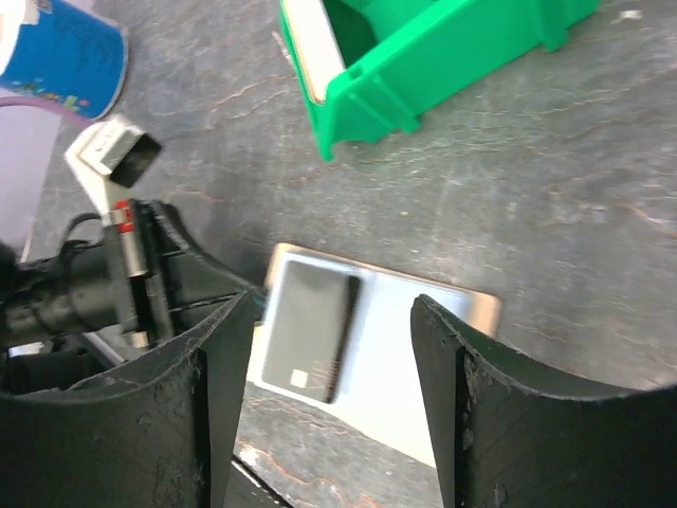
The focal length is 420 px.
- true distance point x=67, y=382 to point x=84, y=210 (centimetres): 20
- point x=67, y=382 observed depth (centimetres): 39
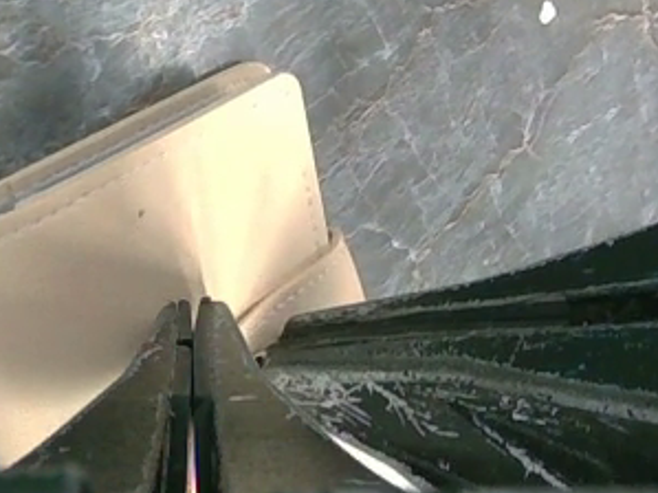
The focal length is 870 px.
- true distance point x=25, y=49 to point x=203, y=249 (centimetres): 5
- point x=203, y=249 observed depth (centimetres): 15
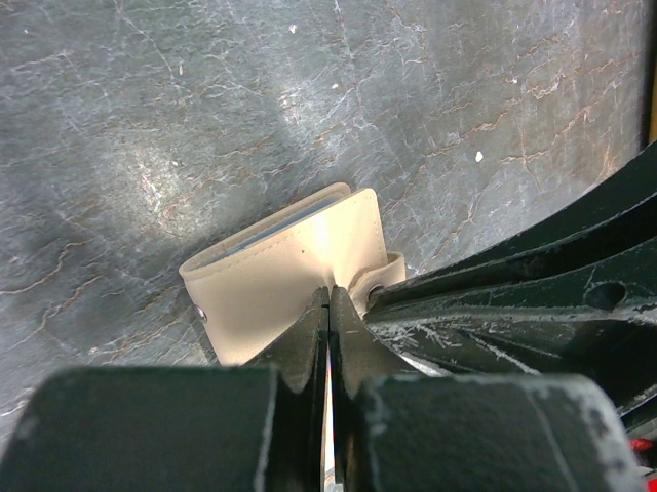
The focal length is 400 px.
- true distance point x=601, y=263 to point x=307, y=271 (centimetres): 9
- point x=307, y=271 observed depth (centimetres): 14
